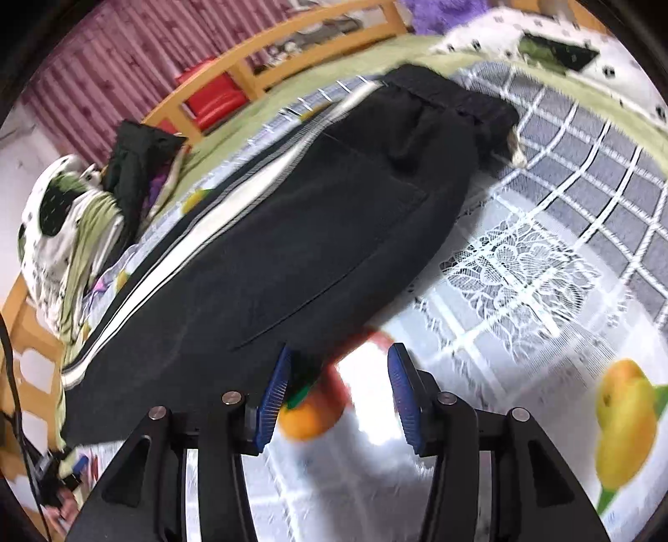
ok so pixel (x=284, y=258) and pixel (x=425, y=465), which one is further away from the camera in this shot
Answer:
pixel (x=284, y=258)
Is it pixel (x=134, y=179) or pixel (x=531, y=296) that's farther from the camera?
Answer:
pixel (x=134, y=179)
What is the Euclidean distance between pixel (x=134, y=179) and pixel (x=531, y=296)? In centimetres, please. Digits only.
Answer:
78.7
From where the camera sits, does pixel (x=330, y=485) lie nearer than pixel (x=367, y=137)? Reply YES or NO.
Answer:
YES.
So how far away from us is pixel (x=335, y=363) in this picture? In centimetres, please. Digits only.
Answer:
13.8
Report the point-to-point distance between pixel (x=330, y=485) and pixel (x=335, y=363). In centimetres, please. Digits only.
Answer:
6.9
